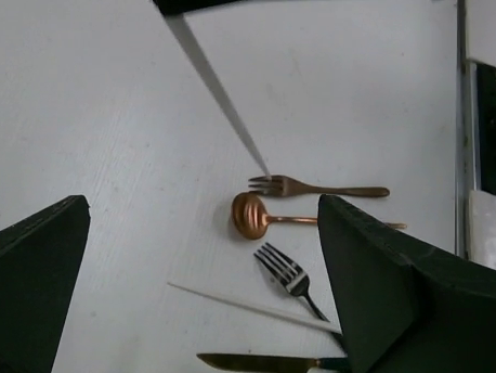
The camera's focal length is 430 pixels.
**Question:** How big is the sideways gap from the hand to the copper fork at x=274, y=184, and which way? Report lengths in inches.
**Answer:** right 2.7

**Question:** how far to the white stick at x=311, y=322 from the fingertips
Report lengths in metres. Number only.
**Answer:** 0.319

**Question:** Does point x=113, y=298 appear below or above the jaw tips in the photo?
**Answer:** below

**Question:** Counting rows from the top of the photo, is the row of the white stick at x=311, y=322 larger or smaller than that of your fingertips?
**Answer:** larger

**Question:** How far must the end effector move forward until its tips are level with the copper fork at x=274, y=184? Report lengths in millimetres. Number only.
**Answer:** 186

